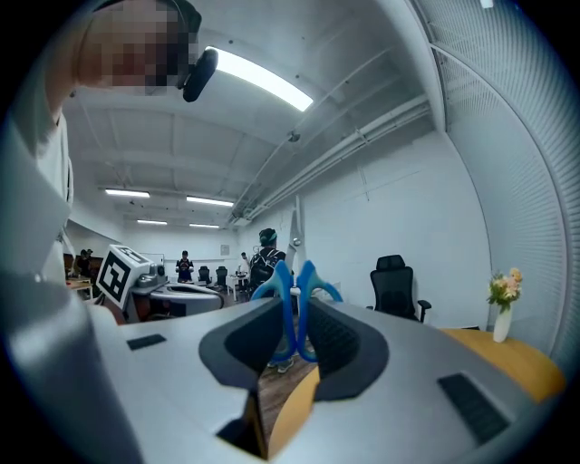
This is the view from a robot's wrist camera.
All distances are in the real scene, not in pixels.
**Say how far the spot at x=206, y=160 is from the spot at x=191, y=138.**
About 73 cm, straight-line.

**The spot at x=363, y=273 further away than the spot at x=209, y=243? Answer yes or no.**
no

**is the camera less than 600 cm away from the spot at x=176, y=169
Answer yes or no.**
yes

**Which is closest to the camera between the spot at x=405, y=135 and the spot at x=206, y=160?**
Pretty sure it's the spot at x=405, y=135.

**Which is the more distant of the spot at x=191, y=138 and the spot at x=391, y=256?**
The spot at x=191, y=138 is more distant.

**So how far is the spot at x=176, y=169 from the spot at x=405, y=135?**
Straight line: 506 cm.

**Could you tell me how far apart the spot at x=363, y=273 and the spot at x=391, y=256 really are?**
About 61 cm.

